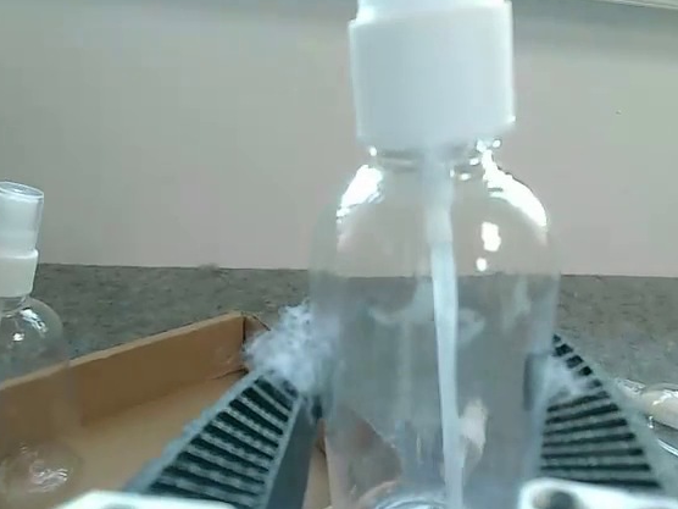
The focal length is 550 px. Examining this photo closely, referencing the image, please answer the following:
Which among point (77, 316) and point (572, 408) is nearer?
point (572, 408)

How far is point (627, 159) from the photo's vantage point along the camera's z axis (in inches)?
18.91

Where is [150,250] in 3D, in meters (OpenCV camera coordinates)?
(-0.159, -0.003, 0.470)

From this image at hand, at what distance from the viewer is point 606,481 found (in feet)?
0.257

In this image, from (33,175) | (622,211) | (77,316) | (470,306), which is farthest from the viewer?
(622,211)

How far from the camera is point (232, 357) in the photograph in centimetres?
34.3

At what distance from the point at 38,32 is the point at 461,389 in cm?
42.2

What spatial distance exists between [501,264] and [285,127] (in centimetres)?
37.2

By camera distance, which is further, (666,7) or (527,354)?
(666,7)

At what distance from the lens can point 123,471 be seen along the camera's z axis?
0.275 metres

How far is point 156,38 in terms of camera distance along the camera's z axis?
0.405 meters

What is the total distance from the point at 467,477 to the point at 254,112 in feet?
1.241

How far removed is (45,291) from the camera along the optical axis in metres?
0.427

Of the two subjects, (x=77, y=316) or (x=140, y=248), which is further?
(x=140, y=248)

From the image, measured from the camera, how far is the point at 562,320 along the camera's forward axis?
1.449 ft

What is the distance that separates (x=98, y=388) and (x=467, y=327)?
0.858 ft

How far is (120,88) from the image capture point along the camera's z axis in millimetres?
417

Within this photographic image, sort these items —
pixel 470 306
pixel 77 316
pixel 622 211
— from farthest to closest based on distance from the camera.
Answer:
pixel 622 211 → pixel 77 316 → pixel 470 306

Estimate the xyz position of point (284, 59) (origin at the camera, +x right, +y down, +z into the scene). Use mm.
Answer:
(-41, -147, 419)

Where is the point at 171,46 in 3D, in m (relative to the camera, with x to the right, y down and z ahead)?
(-0.122, -0.151, 0.409)

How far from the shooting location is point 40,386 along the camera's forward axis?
0.864ft

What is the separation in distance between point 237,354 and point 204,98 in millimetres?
202

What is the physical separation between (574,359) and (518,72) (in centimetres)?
39.0
